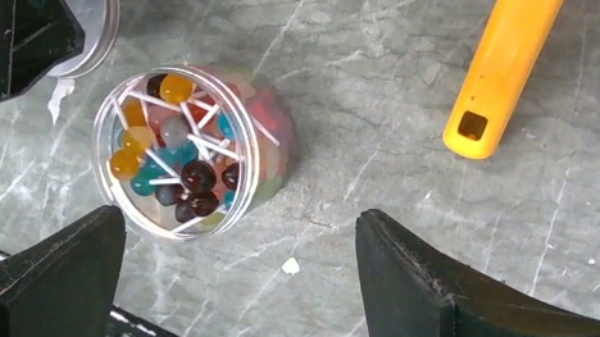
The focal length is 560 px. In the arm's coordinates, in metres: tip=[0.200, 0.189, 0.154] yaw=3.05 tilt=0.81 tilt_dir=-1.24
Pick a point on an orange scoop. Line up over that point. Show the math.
Orange scoop: pixel (528, 10)
Going straight down, the gripper lands at: (365, 145)
Gap right in the picture ≈ 0.070 m
Gap up in the picture ≈ 0.061 m
Picture right, in the arm's axes = (cos(yaw), sin(yaw)) = (cos(3.05), sin(3.05)) = (-0.996, 0.091)
Picture up, in the arm's axes = (-sin(yaw), cos(yaw)) = (-0.091, -0.996)
Move = gap right × picture right + gap up × picture up = 0.070 × (-0.996, 0.091) + 0.061 × (-0.091, -0.996) = (-0.075, -0.054) m
New position = tip + move = (0.200, 0.189) + (-0.075, -0.054) = (0.125, 0.135) m
Length of the move = √((-0.075)² + (-0.054)²) = 0.092 m
Lined up before the move (within 0.02 m)? 0.092 ≥ 0.02, so no
